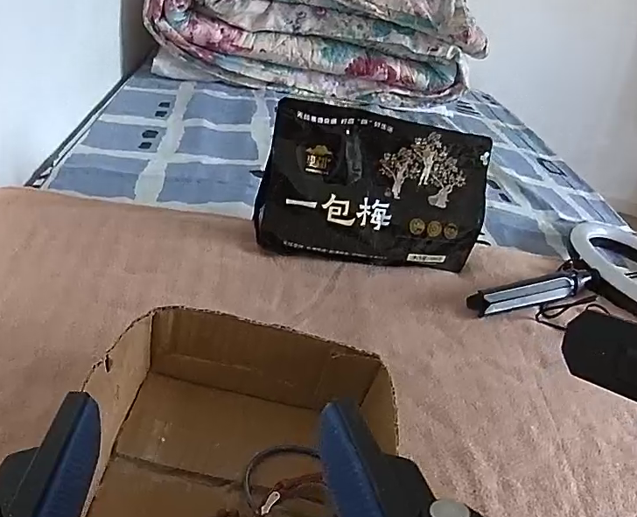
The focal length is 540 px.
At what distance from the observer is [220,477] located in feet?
1.009

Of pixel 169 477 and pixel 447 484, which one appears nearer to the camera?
pixel 169 477

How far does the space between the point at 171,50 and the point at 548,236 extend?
802mm

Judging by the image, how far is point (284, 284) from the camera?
1.662 feet

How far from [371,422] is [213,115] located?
720 millimetres

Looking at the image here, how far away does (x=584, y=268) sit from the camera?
66.4 centimetres

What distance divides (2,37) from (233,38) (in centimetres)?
61.8

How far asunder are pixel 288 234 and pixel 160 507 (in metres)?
0.307

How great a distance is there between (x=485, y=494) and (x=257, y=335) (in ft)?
0.657

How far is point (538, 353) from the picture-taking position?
0.504 meters

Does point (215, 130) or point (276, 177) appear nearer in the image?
point (276, 177)

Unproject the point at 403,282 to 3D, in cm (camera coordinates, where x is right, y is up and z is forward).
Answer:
(8.8, -2.4, 55.1)

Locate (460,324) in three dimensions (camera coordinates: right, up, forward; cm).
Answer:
(14.2, -6.3, 51.7)

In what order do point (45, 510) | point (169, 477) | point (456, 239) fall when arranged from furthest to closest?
point (456, 239)
point (169, 477)
point (45, 510)

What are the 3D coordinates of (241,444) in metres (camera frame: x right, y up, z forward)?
(-0.047, -0.121, 0.334)

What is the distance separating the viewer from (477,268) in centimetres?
60.7

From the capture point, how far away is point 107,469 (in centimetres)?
29.2

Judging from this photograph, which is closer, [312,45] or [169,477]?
[169,477]

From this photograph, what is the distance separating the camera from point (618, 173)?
1853mm

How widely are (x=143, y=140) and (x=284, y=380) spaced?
54.8cm

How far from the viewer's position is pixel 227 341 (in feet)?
1.174

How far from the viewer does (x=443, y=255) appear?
57.4 centimetres

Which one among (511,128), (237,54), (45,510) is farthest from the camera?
(511,128)
